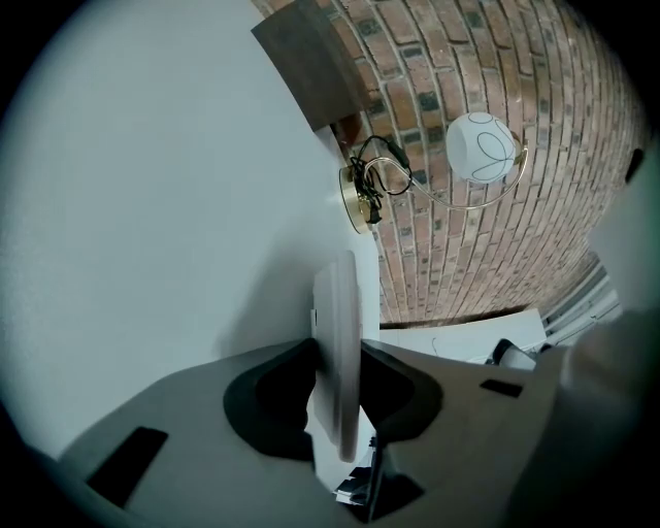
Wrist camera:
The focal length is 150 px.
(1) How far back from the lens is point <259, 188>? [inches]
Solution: approx. 4.0 inches
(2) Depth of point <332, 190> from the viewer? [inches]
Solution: approx. 9.2 inches
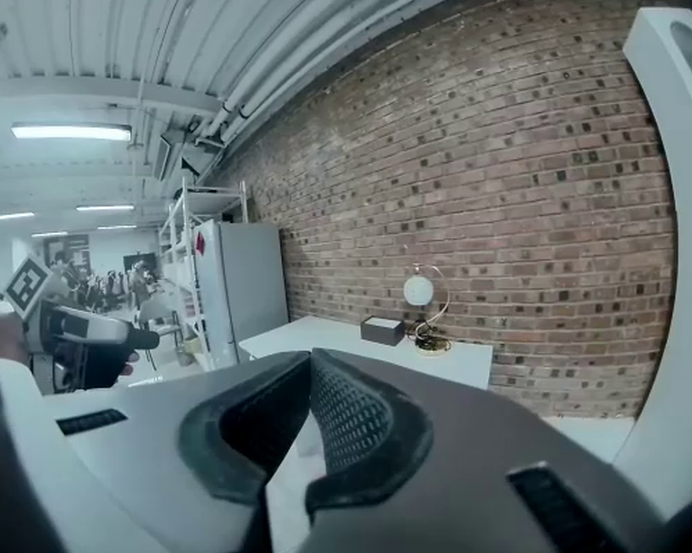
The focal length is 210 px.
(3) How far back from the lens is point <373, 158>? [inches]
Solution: approx. 41.6 inches
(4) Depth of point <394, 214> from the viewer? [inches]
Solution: approx. 41.8 inches
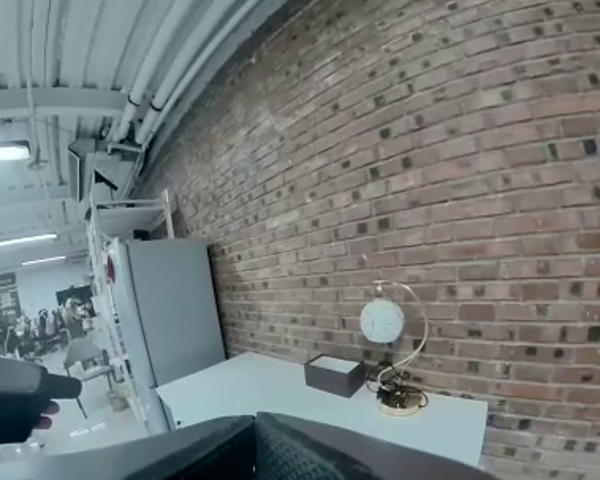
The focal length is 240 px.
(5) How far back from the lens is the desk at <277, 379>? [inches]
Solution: approx. 35.9 inches
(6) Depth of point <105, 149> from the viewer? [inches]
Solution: approx. 72.9 inches
